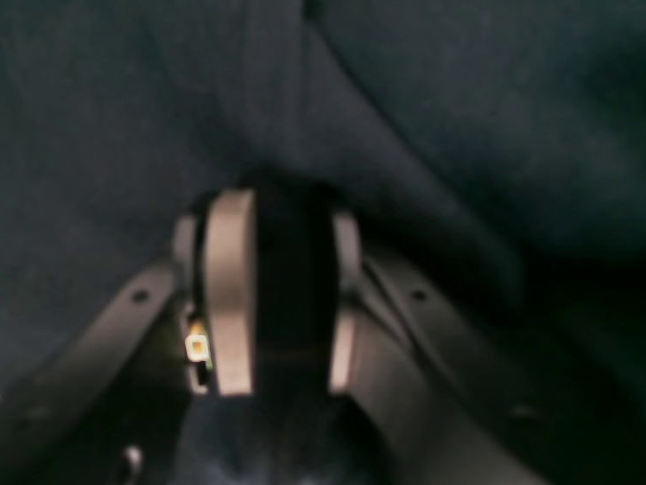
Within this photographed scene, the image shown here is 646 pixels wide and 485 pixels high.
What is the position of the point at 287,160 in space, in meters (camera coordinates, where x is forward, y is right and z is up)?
(0.109, -0.008, 0.019)

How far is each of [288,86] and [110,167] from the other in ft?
0.18

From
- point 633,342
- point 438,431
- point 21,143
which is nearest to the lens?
point 438,431

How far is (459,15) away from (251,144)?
5.1 centimetres

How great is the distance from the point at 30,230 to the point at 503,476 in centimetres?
13.2

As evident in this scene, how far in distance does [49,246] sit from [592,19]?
13.9 cm

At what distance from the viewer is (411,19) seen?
0.10m

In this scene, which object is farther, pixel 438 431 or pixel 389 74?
pixel 389 74

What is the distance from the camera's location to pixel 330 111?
0.336 ft

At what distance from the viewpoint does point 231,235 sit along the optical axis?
9.1cm

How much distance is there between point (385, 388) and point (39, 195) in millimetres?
109

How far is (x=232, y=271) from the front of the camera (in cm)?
8.9

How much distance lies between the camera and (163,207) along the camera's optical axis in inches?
4.73

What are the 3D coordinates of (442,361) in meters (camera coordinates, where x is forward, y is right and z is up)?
(0.067, 0.016, -0.017)

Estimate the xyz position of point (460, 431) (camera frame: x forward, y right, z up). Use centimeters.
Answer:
(6.1, 1.7, -2.4)

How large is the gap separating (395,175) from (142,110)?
0.07 meters

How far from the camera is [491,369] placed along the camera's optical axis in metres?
0.07

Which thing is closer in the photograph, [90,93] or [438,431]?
[438,431]

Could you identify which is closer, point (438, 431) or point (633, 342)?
point (438, 431)

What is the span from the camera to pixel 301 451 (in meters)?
0.11

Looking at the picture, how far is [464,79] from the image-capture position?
96 millimetres

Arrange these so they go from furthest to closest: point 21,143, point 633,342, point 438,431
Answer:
point 21,143
point 633,342
point 438,431

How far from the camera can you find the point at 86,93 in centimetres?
12.0
